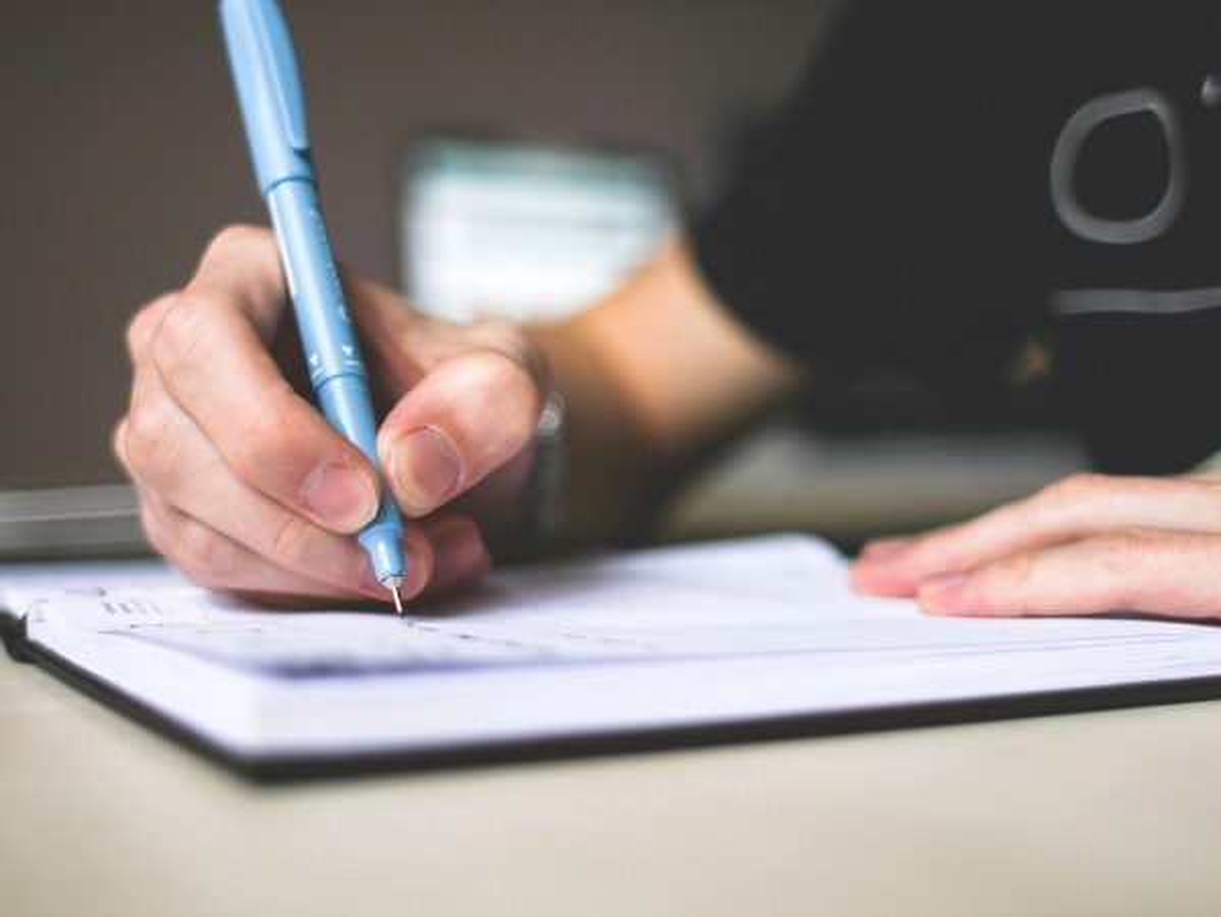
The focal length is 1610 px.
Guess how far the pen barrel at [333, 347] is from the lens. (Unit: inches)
12.6 in.
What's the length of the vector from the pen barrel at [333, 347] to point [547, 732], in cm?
10.8 cm.
